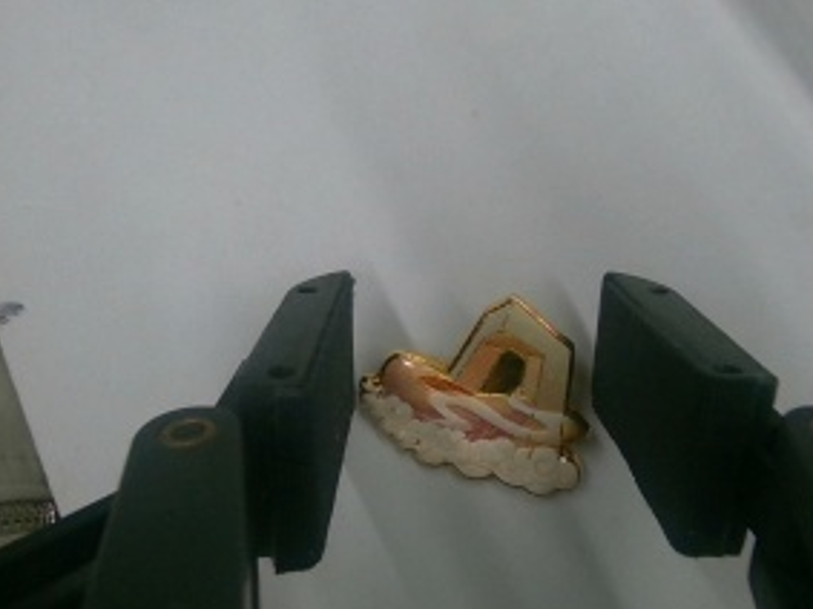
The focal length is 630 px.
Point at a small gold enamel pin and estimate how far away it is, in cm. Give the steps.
Location: (475, 412)
Edge pixels: (414, 455), (569, 378)
Span in the image = √((569 − 414)² + (455 − 378)²) = 173 px
Physical span ≈ 2.9 cm
Distance = focal length × physical span ÷ span in the image = 630 × 2.9 ÷ 173 = 10.6 cm
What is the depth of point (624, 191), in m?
0.118
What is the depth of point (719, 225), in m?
0.116
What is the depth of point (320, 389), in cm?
7.2
